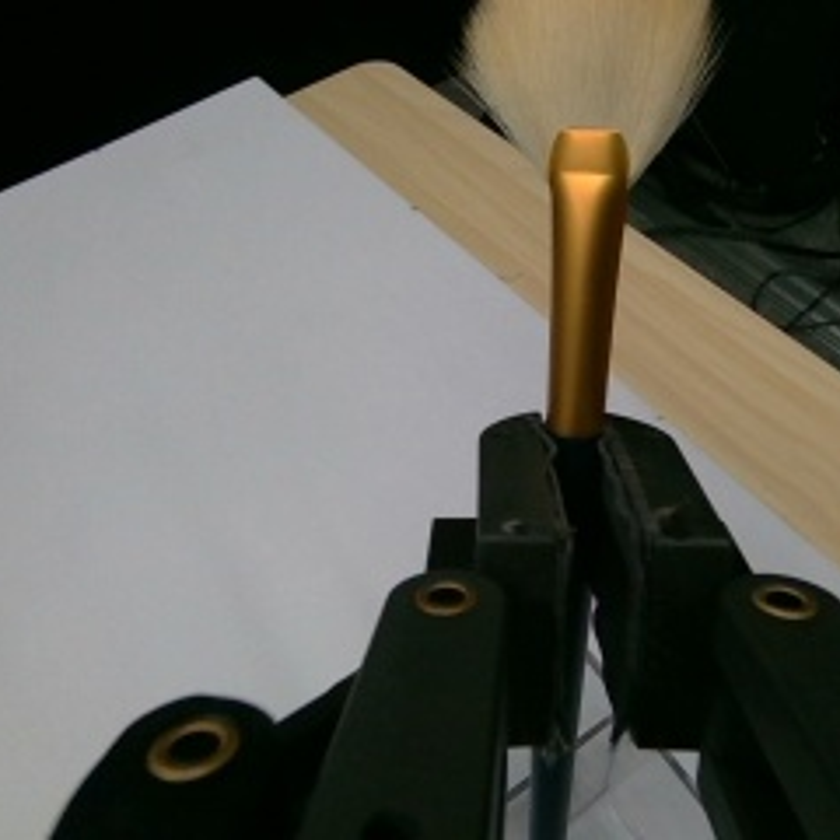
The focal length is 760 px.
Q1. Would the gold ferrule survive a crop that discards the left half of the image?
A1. Yes

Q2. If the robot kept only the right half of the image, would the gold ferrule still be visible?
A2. Yes

